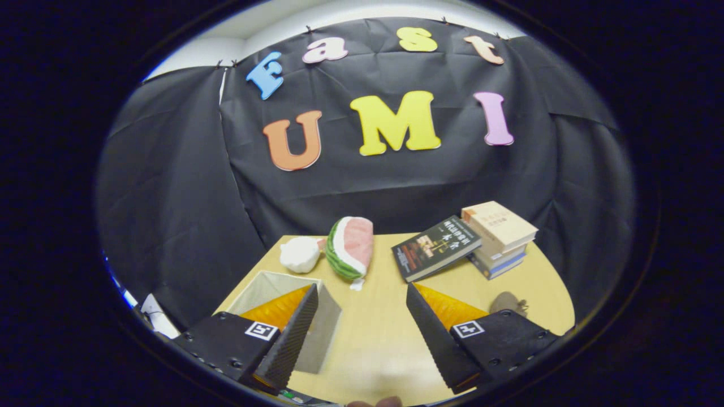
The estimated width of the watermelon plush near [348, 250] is 147 millimeters.
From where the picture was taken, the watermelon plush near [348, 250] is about 528 millimeters away.
